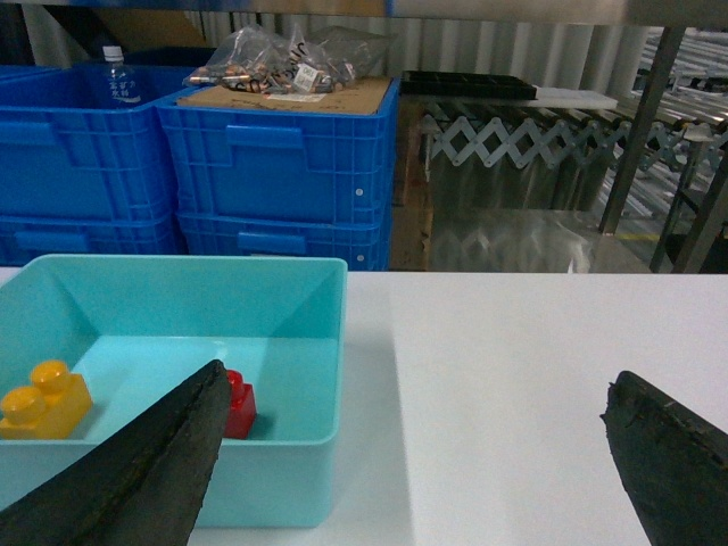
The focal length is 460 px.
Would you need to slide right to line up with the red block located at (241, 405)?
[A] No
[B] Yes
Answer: A
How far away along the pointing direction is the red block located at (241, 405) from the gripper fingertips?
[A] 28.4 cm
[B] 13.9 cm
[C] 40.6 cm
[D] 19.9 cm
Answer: D
